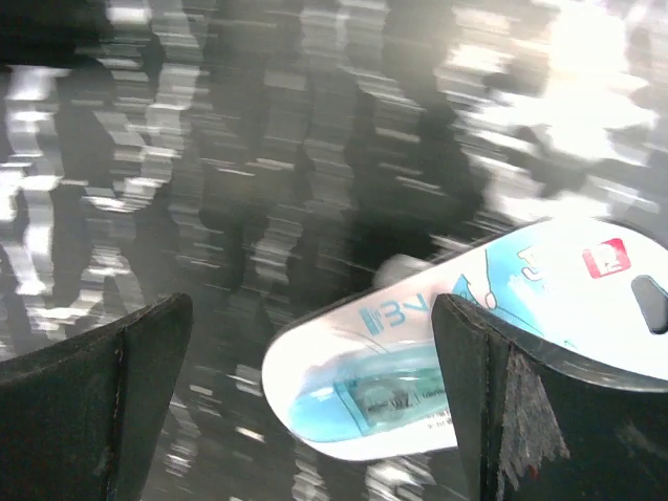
less depth (the spot at (392, 431) vs the spot at (539, 423)) ... spot at (539, 423)
range to the spot at (258, 136) (cm) ... 15.6
depth margin the spot at (196, 283) over the spot at (343, 62) (cm) ... 5.1
the spot at (190, 320) distance to camera (cm) ... 14.7
measured depth of the spot at (500, 217) (cm) ... 13.9
